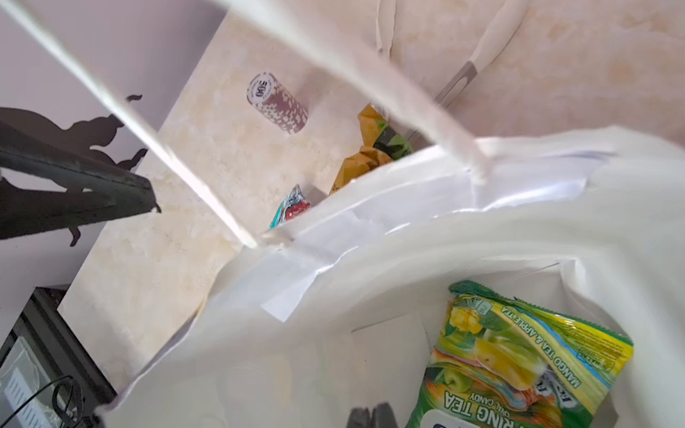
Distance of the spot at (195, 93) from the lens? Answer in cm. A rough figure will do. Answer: 57 cm
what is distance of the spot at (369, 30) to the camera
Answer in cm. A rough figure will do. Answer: 46 cm
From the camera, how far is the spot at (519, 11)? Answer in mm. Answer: 366 mm
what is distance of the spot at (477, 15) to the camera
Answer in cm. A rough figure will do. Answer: 39 cm
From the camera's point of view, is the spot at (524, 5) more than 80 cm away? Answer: no
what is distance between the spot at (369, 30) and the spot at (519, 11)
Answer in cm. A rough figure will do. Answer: 18 cm
